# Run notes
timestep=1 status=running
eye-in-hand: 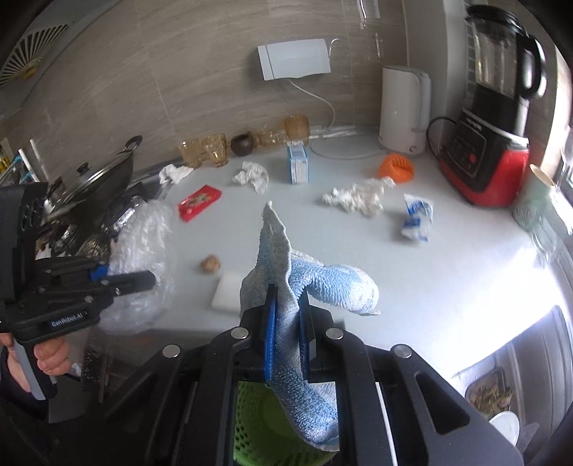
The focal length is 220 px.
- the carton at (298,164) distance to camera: 46.0 cm
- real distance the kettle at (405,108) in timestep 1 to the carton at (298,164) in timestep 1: 31.8 cm
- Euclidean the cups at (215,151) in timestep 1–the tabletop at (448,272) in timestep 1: 64.3 cm
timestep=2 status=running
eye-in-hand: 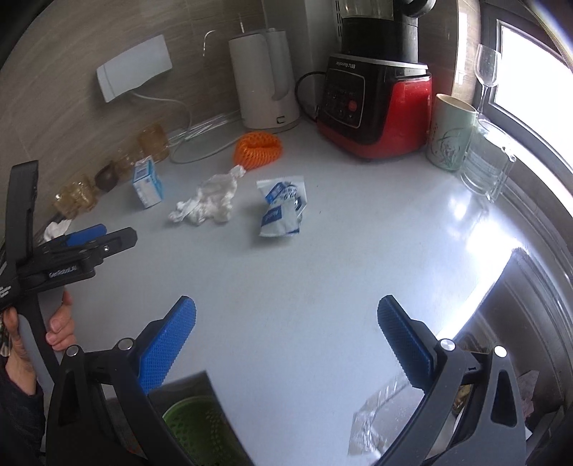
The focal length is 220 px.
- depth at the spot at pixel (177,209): 32.2 cm
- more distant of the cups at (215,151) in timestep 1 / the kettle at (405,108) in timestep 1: the cups
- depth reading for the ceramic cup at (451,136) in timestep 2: 28.0 cm
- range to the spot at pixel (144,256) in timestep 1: 16.3 cm
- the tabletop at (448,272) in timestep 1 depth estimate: 28.2 cm
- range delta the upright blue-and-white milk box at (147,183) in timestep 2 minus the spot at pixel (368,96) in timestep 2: 5.6 cm
